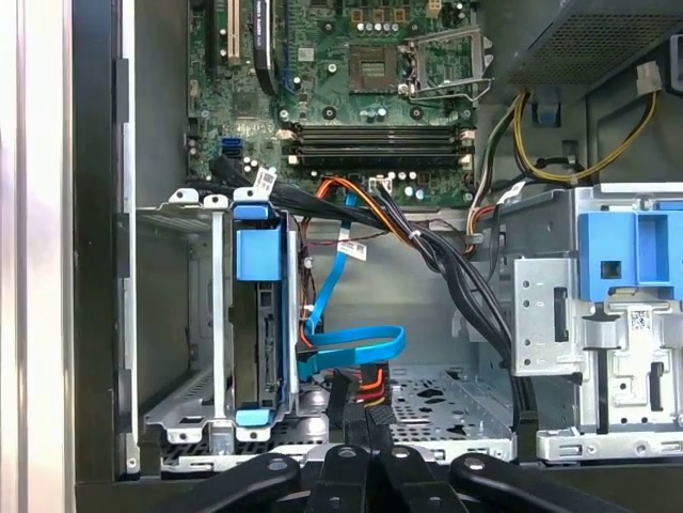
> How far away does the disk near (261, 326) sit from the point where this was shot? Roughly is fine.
0.22 meters.
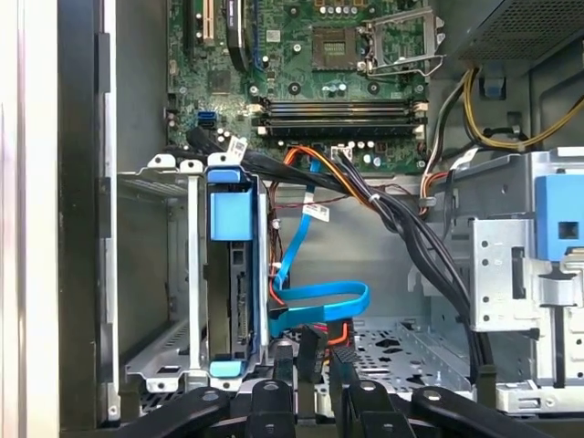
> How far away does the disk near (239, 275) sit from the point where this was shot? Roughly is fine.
0.20 meters.
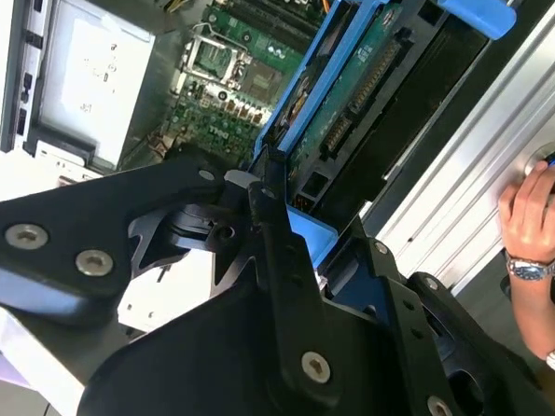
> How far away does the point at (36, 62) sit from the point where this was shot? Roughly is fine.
0.30 meters.
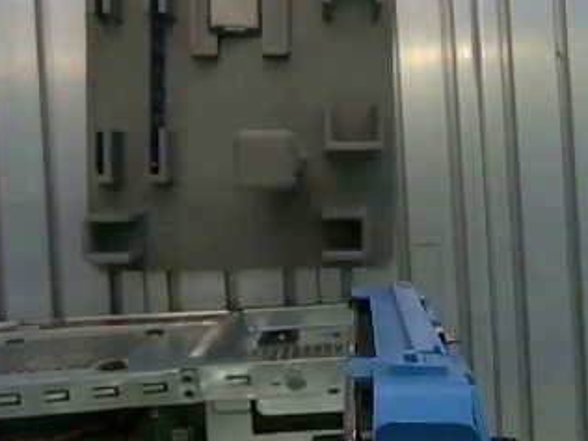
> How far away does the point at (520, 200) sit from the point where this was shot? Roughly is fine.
0.50 meters.
